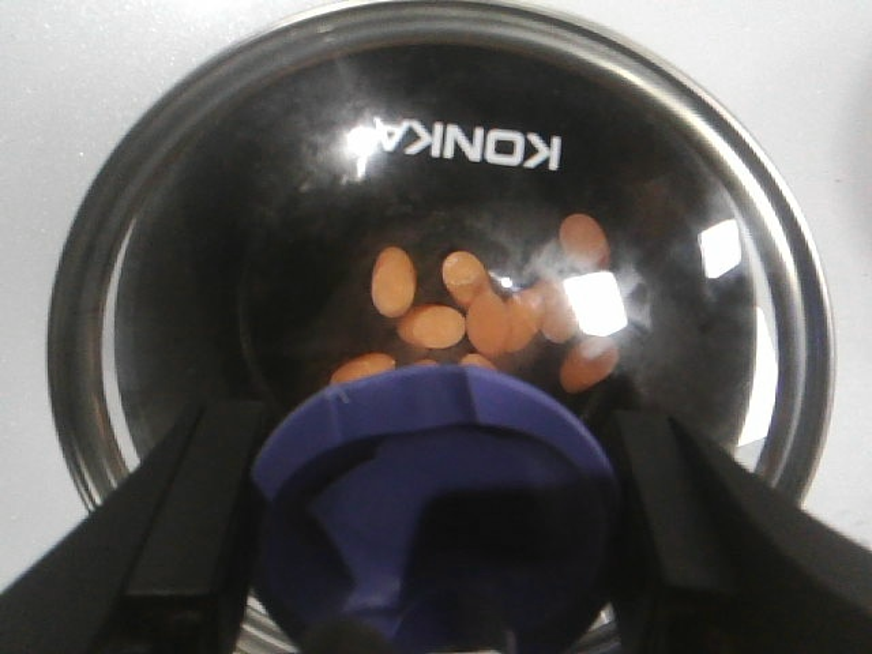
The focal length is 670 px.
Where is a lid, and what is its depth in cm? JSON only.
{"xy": [458, 244], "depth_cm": 25.7}
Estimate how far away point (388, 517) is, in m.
0.093
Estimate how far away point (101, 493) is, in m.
0.196
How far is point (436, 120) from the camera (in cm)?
22.1
